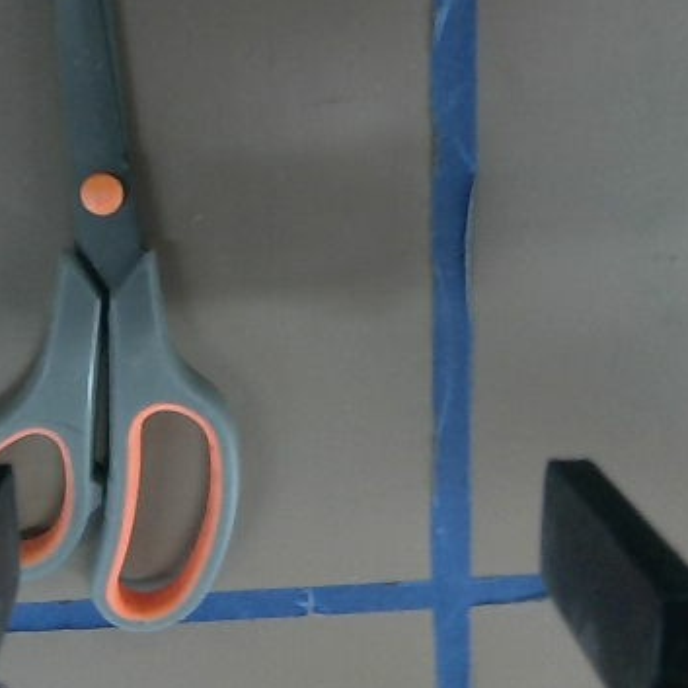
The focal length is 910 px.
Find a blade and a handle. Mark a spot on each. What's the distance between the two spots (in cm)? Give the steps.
Blade: at (110, 238), depth ≈ 22.6 cm
Handle: at (152, 382), depth ≈ 23.0 cm
Gap in the image plane ≈ 3.8 cm
Depth gap = 23.0 − 22.6 = 0.4 cm
Total distance = √(gap in the image plane² + depth gap²) = √(3.8² + 0.4²) = 3.8 cm
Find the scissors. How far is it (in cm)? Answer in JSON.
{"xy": [110, 344], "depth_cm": 22.9}
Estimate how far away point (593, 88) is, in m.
0.220
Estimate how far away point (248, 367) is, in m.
0.246
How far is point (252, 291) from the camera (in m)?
0.240
